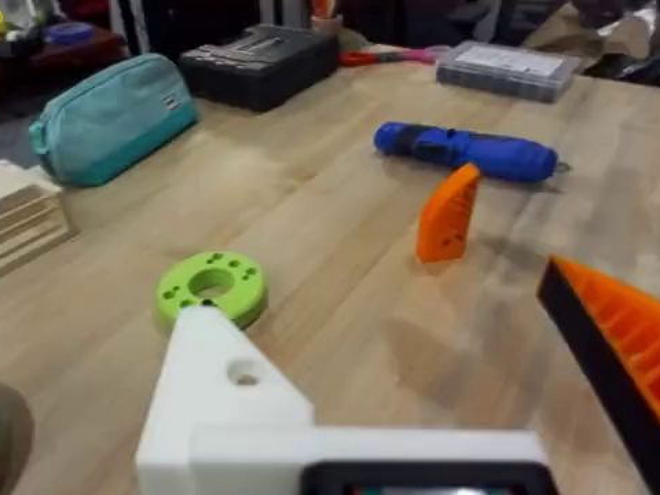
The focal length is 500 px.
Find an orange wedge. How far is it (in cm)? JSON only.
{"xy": [448, 213], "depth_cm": 42.6}
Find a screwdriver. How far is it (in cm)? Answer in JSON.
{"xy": [466, 149], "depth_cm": 55.8}
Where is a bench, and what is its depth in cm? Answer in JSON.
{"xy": [329, 235], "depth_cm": 49.2}
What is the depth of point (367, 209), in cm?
52.8
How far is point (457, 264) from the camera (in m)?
0.453
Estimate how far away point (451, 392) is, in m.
0.345
